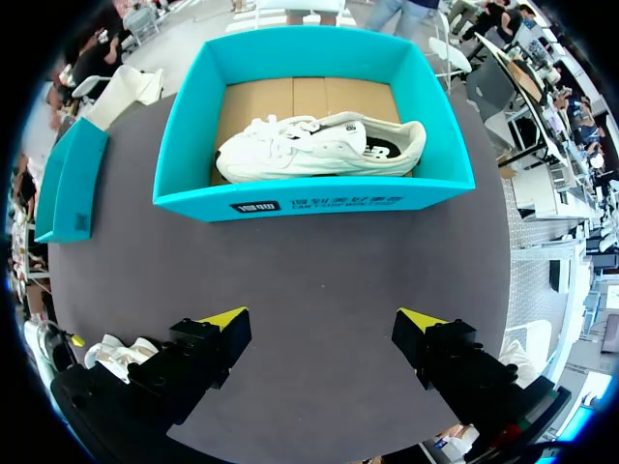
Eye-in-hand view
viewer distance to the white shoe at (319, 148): 211 mm
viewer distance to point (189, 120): 200 mm
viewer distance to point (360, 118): 226 mm
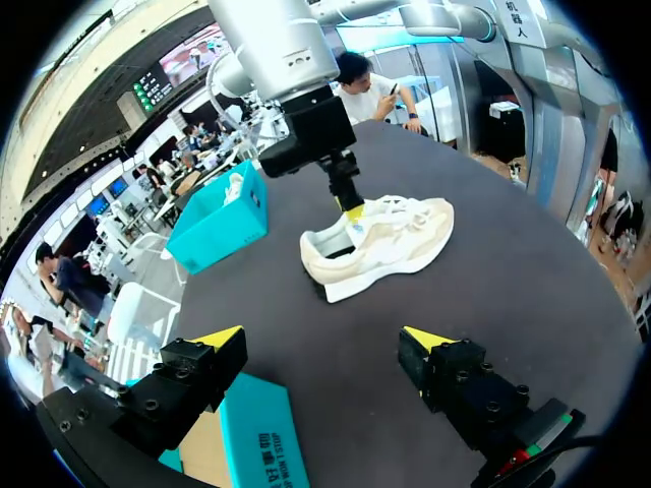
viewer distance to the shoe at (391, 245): 311 mm
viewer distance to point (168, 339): 962 mm
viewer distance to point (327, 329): 335 mm
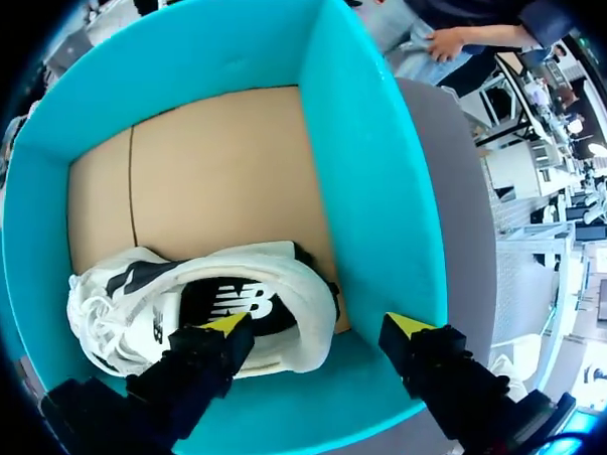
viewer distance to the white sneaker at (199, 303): 143 mm
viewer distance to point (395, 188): 96 mm
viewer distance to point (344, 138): 135 mm
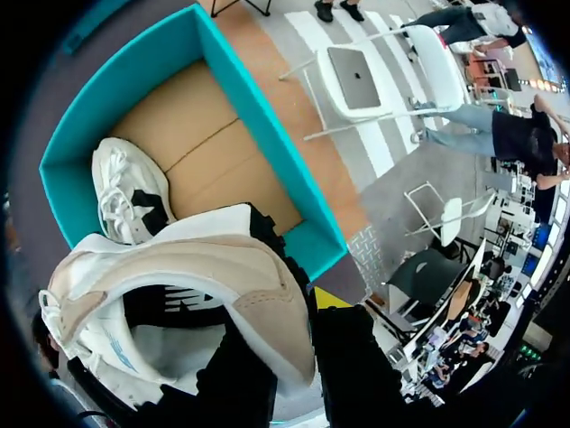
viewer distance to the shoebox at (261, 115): 172 mm
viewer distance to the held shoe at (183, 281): 65 mm
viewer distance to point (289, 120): 1023 mm
